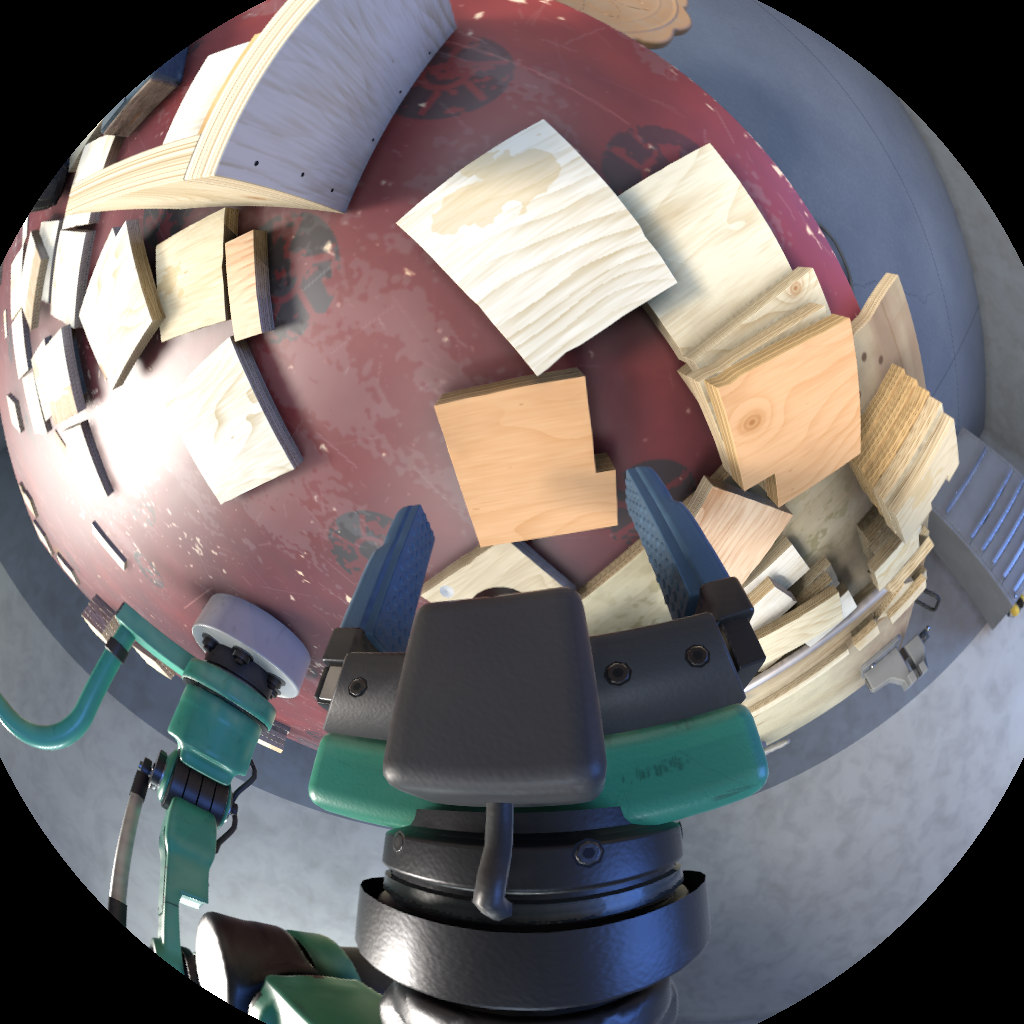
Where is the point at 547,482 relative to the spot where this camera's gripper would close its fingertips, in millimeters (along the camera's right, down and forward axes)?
(12, -12, 39)

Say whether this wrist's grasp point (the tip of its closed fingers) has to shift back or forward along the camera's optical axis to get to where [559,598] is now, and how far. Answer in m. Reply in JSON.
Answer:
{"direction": "back", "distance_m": 0.082}

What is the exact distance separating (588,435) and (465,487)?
2.55 inches

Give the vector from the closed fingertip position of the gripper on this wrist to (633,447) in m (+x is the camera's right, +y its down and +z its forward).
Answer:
(0.061, -0.033, 0.048)

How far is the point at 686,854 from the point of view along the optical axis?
1328 mm

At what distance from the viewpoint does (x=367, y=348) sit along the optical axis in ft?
0.475

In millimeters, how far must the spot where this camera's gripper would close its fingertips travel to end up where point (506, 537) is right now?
62

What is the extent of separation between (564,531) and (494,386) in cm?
8.5

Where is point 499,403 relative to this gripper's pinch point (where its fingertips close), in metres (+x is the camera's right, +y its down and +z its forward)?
(-0.010, -0.045, 0.016)

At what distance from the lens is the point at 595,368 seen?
0.152m

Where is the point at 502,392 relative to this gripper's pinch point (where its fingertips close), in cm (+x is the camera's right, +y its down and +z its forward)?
(-0.9, -4.9, 1.3)

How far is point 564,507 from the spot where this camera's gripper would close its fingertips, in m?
0.052

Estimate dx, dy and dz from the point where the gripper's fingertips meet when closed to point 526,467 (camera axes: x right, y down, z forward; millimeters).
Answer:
(2, -19, 34)

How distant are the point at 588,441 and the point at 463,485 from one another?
2.52 inches

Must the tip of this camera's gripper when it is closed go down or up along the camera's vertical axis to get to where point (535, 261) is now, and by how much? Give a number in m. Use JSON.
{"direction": "up", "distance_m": 0.092}

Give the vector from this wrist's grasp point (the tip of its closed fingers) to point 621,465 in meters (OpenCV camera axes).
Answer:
(0.056, -0.023, 0.055)

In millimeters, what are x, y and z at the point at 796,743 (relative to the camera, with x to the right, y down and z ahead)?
(1864, 1517, 1310)

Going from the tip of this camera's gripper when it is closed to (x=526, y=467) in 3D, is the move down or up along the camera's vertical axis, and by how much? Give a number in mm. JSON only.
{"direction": "up", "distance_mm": 19}

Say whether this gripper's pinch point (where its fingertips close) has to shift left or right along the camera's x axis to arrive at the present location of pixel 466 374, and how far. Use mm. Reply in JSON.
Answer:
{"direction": "left", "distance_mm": 27}

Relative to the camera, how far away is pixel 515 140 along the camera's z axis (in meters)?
0.073
